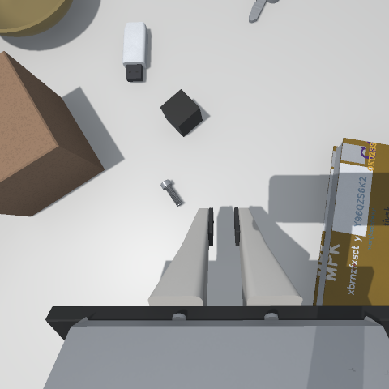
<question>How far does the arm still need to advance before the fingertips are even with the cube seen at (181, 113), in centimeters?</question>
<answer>6.1 centimeters</answer>
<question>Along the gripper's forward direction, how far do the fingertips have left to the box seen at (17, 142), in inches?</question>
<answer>0.6 inches</answer>
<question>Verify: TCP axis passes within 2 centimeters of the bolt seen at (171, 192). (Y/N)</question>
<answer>N</answer>
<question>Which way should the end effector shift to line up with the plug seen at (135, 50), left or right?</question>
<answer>Left</answer>
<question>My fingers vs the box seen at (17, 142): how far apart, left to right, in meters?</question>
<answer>Left by 0.114 meters</answer>
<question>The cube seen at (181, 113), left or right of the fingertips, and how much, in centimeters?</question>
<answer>Left by 2.9 centimeters</answer>
